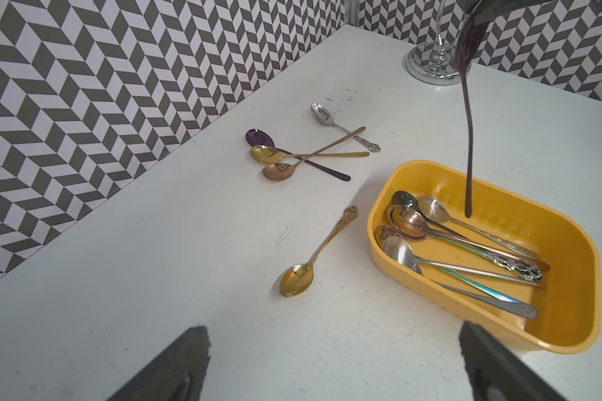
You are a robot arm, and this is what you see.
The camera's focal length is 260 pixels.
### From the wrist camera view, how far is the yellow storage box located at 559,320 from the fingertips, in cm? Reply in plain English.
Roughly 34.4 centimeters.

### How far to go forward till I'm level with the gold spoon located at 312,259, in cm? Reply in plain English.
The gold spoon located at 312,259: 21.5 centimeters.

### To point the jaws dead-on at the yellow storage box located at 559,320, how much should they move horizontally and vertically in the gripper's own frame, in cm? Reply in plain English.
Move the gripper 26.7 centimeters right and 17.3 centimeters down.

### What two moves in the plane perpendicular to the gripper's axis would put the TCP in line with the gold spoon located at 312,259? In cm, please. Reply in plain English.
The in-plane displacement from the gripper axis to the gold spoon located at 312,259 amounts to 0.3 centimeters left and 17.2 centimeters down.

